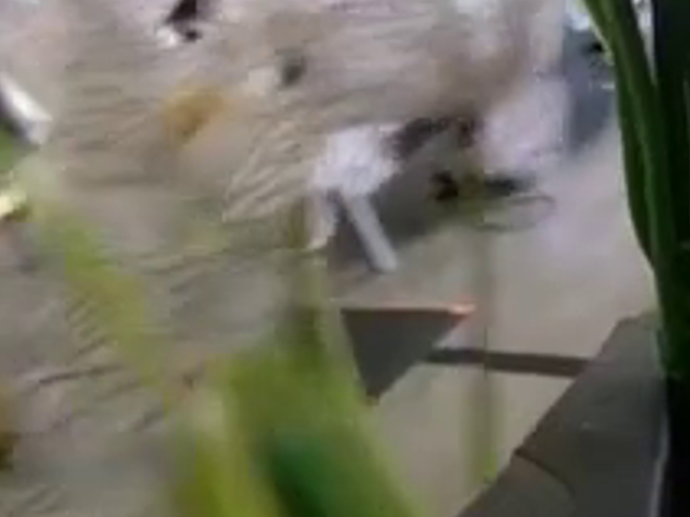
What is the true 3D distance from point 488,312 to point 590,305?
0.34 m
What's the range from the camera to point 446,351?
2.74 m
Along the viewing direction, how far away is point 508,256?
3.07 m
How far into the scene is point 551,250, counting from the camera?
2.97 m
